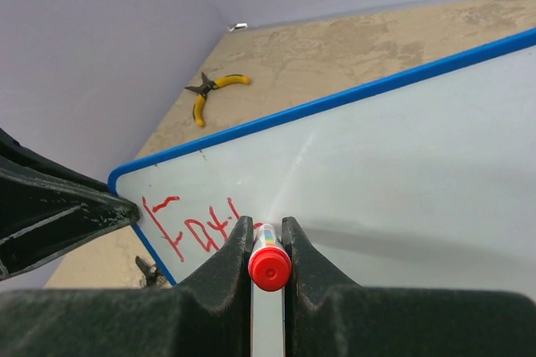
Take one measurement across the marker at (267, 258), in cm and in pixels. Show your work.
Real size ≈ 1.1 cm
Edge pixels: (248, 269), (284, 250)
Size in pixels = √((284 − 248)² + (269 − 250)²) = 41 px
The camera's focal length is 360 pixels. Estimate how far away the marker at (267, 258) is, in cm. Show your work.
Distance = focal length × real size ÷ size in pixels = 360 × 1.1 ÷ 41 = 9.7 cm
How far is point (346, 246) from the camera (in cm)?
20.4
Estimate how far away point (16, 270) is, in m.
0.21
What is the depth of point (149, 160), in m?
0.22
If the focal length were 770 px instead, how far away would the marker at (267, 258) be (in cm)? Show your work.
Distance = focal length × real size ÷ size in pixels = 770 × 1.1 ÷ 41 = 20.7 cm
